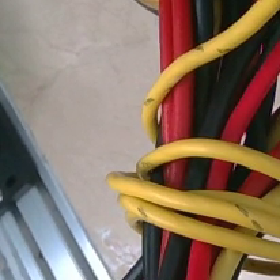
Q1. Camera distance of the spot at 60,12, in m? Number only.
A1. 0.404

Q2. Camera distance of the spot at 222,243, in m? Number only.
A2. 0.076

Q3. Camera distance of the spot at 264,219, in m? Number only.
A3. 0.077

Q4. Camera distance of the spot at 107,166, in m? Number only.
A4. 0.362

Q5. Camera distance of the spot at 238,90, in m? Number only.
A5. 0.081

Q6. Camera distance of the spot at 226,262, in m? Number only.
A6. 0.078

